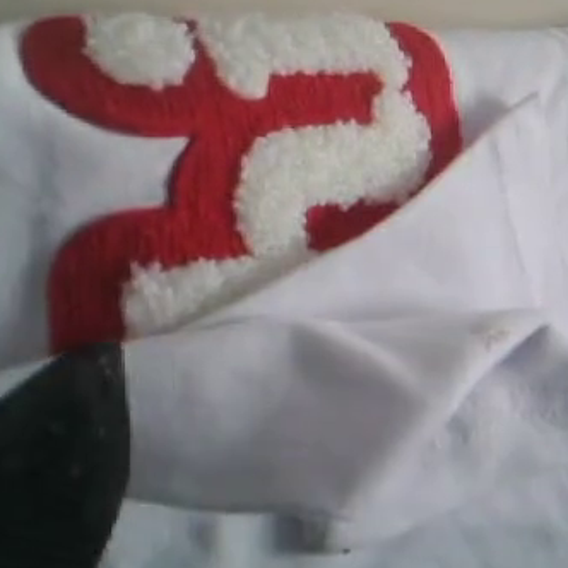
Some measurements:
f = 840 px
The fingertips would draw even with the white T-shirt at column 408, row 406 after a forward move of 3.6 centimeters.
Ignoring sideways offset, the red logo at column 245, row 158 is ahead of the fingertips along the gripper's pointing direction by 4.9 centimeters.
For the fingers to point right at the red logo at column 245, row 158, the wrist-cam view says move up.
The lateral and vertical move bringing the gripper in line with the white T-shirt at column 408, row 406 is 0.2 centimeters to the right and 2.5 centimeters down.
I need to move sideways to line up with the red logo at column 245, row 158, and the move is 2.8 centimeters to the left.
